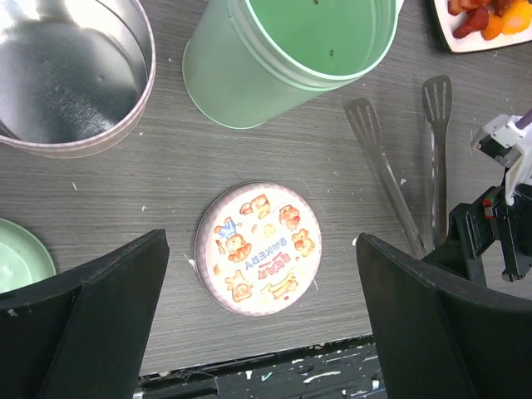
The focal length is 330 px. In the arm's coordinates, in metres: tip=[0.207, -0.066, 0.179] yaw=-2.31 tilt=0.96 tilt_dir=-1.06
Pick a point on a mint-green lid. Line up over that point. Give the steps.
Mint-green lid: pixel (27, 263)
Going straight down, the gripper lands at: (187, 220)
Error right in the image ≈ -0.120 m
Error up in the image ≈ -0.030 m
Image right, in the arm's axes = (cos(yaw), sin(yaw)) = (cos(-2.31), sin(-2.31)) = (-0.674, -0.739)
Image up, in the arm's axes = (-sin(yaw), cos(yaw)) = (0.739, -0.674)
Move = error right * image right + error up * image up = -0.120 * (-0.674, -0.739) + (-0.030) * (0.739, -0.674) = (0.059, 0.109) m
New position = tip + move = (0.207, -0.066) + (0.059, 0.109) = (0.266, 0.043) m
Length of the move = sqrt(0.059^2 + 0.109^2) = 0.124 m
Lined up to begin with (within 0.02 m)? 0.124 >= 0.02, so no
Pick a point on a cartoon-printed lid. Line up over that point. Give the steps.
Cartoon-printed lid: pixel (259, 236)
Going straight down, the gripper lands at: (187, 220)
Error right in the image ≈ 0.067 m
Error up in the image ≈ -0.016 m
Image right, in the arm's axes = (cos(yaw), sin(yaw)) = (cos(-2.31), sin(-2.31)) = (-0.674, -0.739)
Image up, in the arm's axes = (-sin(yaw), cos(yaw)) = (0.739, -0.674)
Move = error right * image right + error up * image up = 0.067 * (-0.674, -0.739) + (-0.016) * (0.739, -0.674) = (-0.057, -0.039) m
New position = tip + move = (0.207, -0.066) + (-0.057, -0.039) = (0.150, -0.105) m
Length of the move = sqrt((-0.057)^2 + (-0.039)^2) = 0.069 m
Lined up to begin with (within 0.02 m)? 0.069 >= 0.02, so no
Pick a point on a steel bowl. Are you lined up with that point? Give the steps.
Steel bowl: pixel (78, 57)
Going straight down, the gripper lands at: (187, 220)
Error right in the image ≈ -0.092 m
Error up in the image ≈ 0.133 m
Image right, in the arm's axes = (cos(yaw), sin(yaw)) = (cos(-2.31), sin(-2.31)) = (-0.674, -0.739)
Image up, in the arm's axes = (-sin(yaw), cos(yaw)) = (0.739, -0.674)
Move = error right * image right + error up * image up = -0.092 * (-0.674, -0.739) + 0.133 * (0.739, -0.674) = (0.160, -0.022) m
New position = tip + move = (0.207, -0.066) + (0.160, -0.022) = (0.367, -0.088) m
Length of the move = sqrt(0.160^2 + (-0.022)^2) = 0.162 m
Lined up (within 0.02 m)? 0.162 >= 0.02, so no
